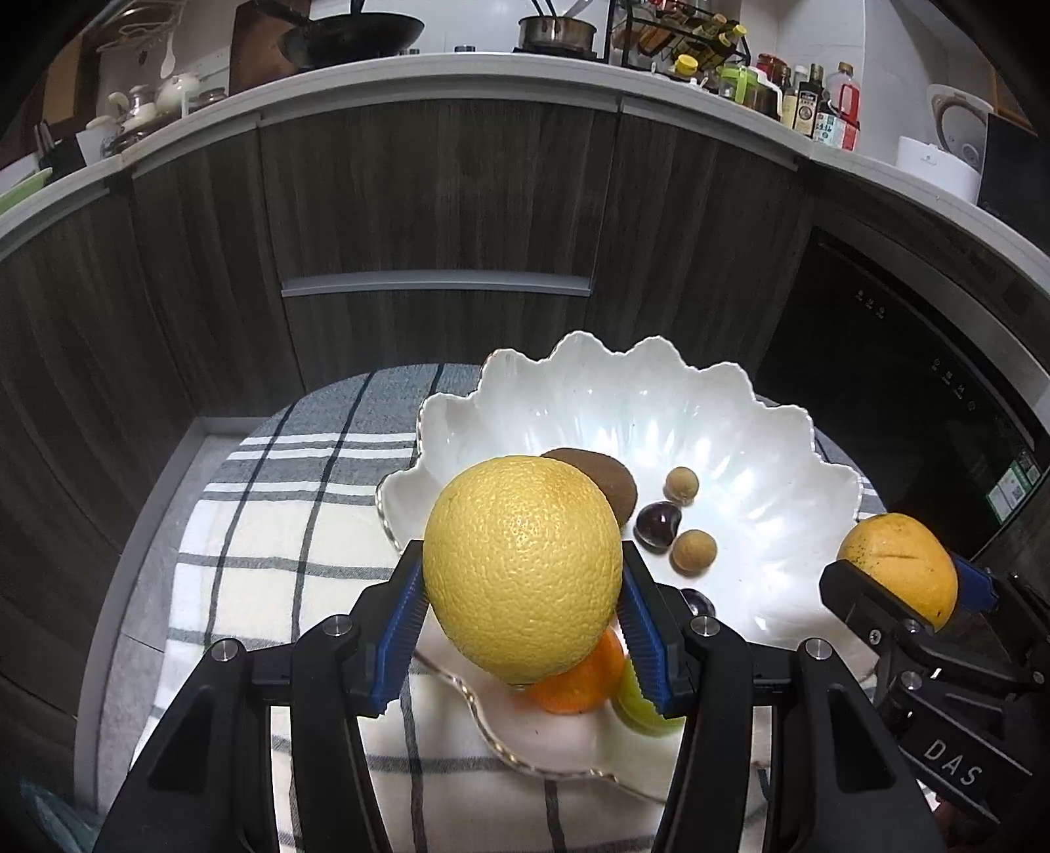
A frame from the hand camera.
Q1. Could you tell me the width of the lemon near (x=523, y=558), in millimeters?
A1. 50 millimeters

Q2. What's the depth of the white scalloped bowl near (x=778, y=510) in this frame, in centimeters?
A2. 24 centimeters

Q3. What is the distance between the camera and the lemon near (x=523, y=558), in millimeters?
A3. 88 millimeters

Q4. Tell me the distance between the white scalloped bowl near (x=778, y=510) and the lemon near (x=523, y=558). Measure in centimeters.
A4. 24 centimeters

